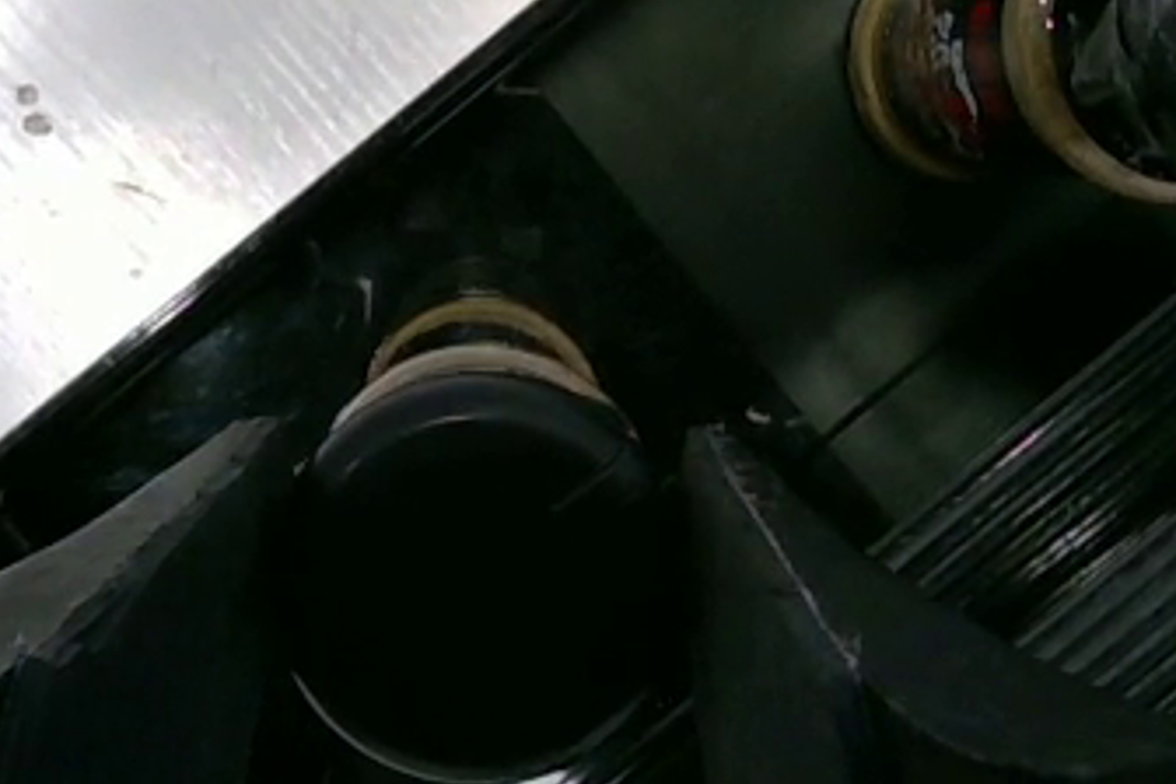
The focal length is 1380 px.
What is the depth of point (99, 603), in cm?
9.3
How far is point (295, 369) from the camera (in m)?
0.224
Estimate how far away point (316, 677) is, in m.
0.135
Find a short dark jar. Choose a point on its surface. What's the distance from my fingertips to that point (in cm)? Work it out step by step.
Where the fingertips would meet: pixel (479, 458), depth: about 14.9 cm
Short dark jar: pixel (474, 582), depth: about 13.4 cm
Ahead = object depth - fingertip depth = 13.4 - 14.9 = -1.5 cm
Right of the fingertips: about 0.0 cm
Down from the fingertips: about 1.0 cm
Straight-line distance = sqrt(ahead^2 + right^2 + down^2) = sqrt((-1.5)^2 + 0.0^2 + 1.0^2) = 1.8 cm
